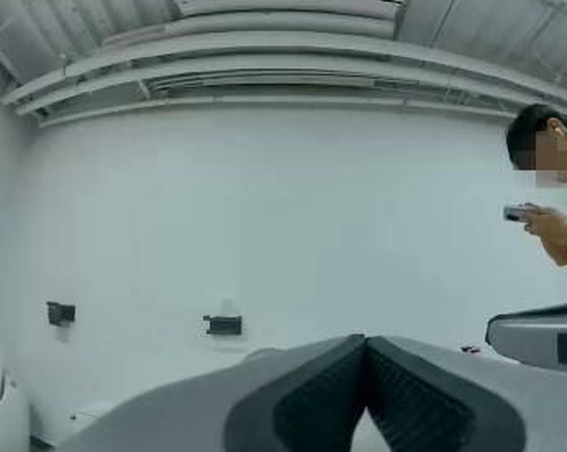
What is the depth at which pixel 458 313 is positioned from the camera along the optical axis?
3.781ft

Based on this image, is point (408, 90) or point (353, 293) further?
point (408, 90)

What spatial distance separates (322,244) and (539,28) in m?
2.363

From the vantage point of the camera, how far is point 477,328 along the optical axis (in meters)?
1.101

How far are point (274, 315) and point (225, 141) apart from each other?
3.833ft

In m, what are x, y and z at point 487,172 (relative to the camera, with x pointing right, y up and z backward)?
(1.539, 0.422, -1.437)

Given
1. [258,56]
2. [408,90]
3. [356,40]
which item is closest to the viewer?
[356,40]

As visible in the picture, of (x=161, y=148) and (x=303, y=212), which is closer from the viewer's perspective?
(x=303, y=212)

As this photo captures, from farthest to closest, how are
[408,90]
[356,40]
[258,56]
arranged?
[408,90]
[258,56]
[356,40]

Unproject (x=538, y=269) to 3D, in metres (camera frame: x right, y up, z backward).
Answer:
(1.776, -0.346, -1.138)

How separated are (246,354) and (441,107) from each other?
2.142 metres

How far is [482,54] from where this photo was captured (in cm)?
131.9

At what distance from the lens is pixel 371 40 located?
1.210 meters

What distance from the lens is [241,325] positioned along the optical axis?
129.7 centimetres

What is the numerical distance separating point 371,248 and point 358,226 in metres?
0.150

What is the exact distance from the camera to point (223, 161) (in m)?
1.646

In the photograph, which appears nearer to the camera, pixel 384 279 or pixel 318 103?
pixel 384 279

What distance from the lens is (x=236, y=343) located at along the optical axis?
1.269 meters

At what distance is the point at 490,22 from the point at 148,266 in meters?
2.843

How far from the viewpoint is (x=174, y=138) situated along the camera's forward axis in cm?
176.0

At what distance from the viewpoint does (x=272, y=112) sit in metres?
1.756

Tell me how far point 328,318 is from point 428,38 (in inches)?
82.49

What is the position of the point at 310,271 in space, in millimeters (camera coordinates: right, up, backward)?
(141, -248, -1349)
